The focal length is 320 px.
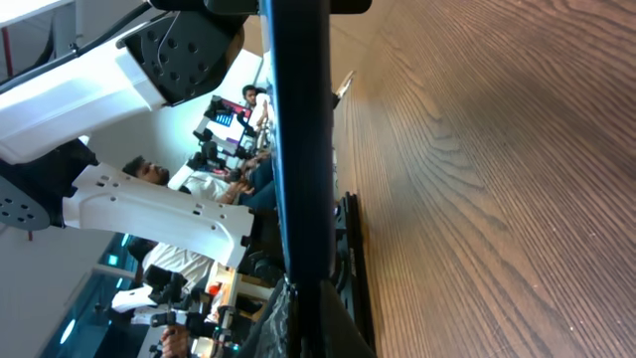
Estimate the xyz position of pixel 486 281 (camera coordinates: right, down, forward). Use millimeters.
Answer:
(141, 86, 263)

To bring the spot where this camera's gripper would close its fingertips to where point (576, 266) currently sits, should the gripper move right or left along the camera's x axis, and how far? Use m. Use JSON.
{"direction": "right", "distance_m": 0.168}

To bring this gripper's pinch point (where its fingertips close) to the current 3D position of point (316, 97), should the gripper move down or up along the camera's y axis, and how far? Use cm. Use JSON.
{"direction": "up", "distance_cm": 4.9}

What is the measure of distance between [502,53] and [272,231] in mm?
332

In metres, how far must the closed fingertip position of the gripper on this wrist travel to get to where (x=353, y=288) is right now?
0.343

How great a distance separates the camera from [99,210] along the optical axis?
35.4cm

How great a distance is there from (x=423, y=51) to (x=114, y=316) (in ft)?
5.948

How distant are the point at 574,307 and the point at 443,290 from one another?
11.6 centimetres

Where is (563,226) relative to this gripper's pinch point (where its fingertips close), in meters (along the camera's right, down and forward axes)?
(0.173, -0.001, 0.127)

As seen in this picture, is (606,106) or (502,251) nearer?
(606,106)

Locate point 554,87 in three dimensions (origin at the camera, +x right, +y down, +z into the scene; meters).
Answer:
(0.200, -0.076, 0.267)

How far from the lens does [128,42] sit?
0.799 feet

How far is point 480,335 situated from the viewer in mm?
251

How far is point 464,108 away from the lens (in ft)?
1.207

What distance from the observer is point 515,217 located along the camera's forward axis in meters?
0.259

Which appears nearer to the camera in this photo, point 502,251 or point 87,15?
point 502,251

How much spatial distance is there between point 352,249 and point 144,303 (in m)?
1.529

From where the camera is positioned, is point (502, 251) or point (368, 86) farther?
point (368, 86)

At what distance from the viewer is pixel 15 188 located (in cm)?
30.8

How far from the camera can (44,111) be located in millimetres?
281

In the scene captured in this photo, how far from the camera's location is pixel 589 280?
196mm

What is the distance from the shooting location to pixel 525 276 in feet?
0.768

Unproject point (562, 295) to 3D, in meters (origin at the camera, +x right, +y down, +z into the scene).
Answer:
(0.161, 0.077, 0.207)

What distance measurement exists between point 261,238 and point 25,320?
183.53 inches

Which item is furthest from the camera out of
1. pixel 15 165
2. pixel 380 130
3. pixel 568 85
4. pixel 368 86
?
pixel 368 86

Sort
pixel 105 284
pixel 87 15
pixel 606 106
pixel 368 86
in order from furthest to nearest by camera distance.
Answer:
pixel 105 284 → pixel 87 15 → pixel 368 86 → pixel 606 106

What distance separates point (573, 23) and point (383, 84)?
1.265 ft
